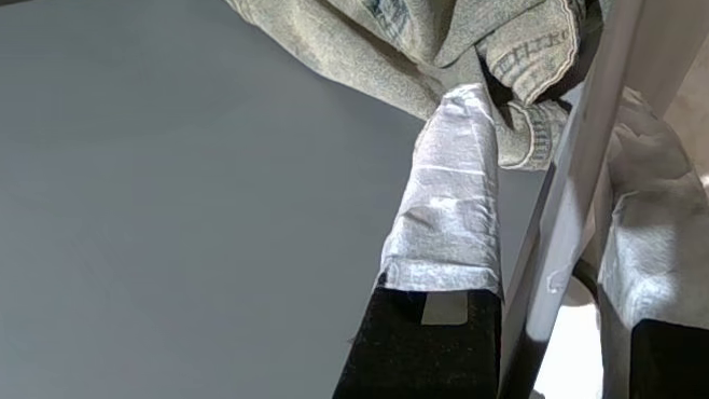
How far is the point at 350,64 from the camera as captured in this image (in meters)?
0.352

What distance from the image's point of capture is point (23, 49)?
32.4cm

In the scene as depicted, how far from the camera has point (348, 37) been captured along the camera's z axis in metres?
0.352

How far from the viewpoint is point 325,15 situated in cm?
35.5

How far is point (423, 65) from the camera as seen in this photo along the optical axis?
345mm

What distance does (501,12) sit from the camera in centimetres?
31.4

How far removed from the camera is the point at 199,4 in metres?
0.387

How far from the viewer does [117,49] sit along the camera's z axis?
13.42 inches

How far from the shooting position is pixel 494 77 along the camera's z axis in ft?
1.086
